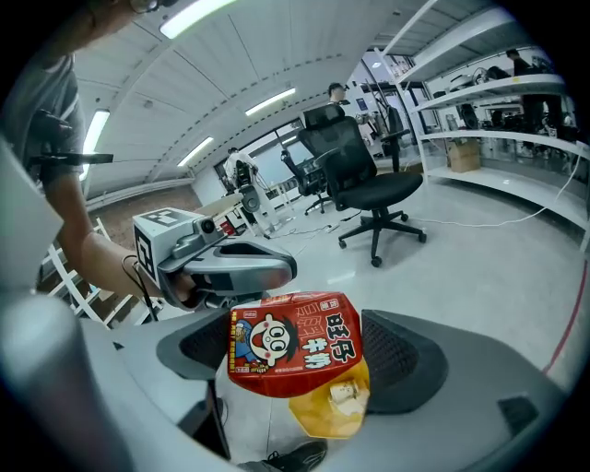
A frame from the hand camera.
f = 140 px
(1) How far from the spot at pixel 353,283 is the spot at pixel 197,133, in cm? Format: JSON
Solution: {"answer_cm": 387.6}
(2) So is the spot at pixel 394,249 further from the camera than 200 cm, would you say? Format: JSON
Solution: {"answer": false}
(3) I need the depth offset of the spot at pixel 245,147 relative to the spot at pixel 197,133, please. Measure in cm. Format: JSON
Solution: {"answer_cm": 165.5}
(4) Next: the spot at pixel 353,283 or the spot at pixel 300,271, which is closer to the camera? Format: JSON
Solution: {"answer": "spot at pixel 353,283"}
